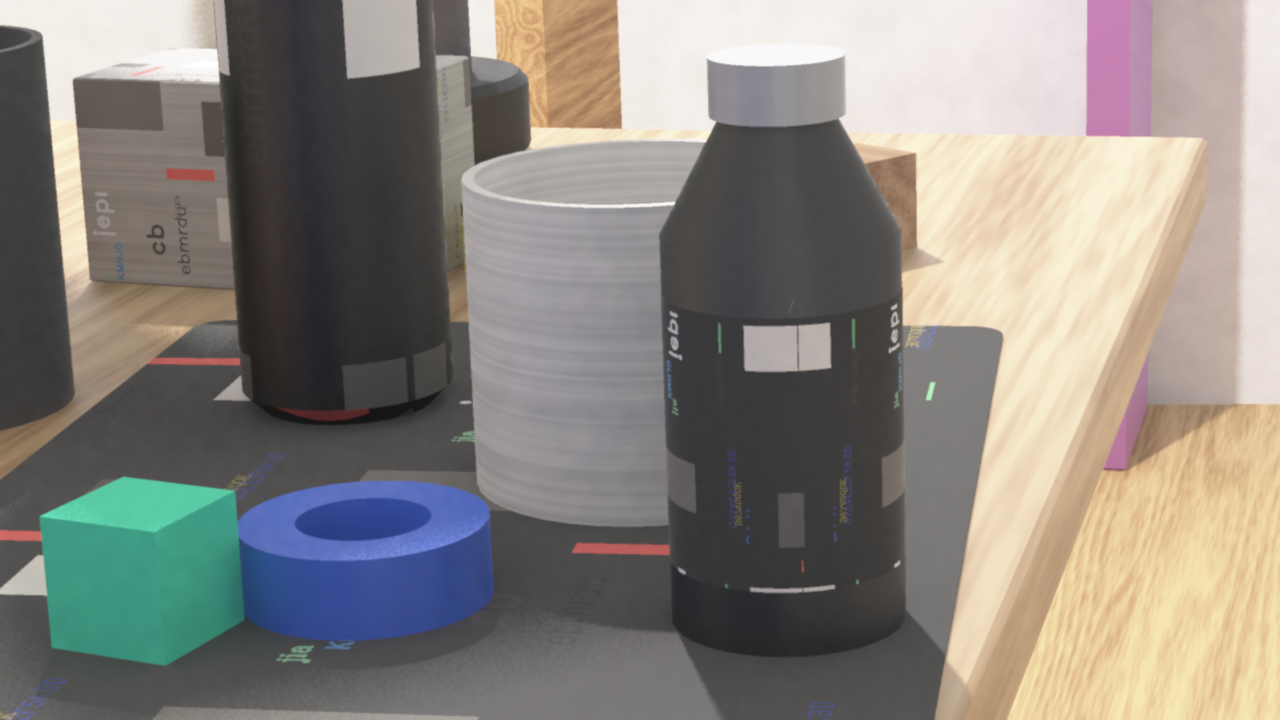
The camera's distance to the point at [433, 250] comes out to 0.807 m.
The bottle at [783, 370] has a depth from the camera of 0.602 m.
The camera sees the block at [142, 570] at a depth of 0.623 m.
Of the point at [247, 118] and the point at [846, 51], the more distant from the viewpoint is the point at [846, 51].
